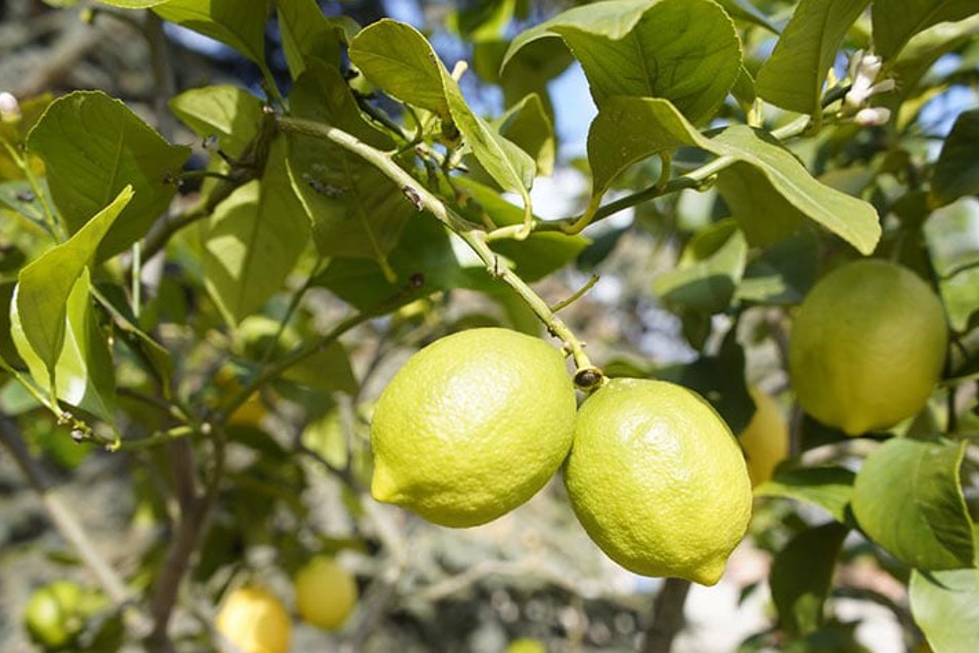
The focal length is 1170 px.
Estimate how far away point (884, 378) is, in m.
0.505
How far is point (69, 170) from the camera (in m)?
0.451
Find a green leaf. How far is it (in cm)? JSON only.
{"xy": [734, 142], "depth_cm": 37.9}
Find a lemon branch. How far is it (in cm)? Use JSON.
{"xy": [457, 229], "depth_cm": 40.3}
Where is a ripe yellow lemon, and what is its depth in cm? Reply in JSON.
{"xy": [658, 478], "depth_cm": 39.5}
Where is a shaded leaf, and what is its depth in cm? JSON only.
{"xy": [105, 166], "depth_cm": 45.1}
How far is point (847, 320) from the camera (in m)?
0.514
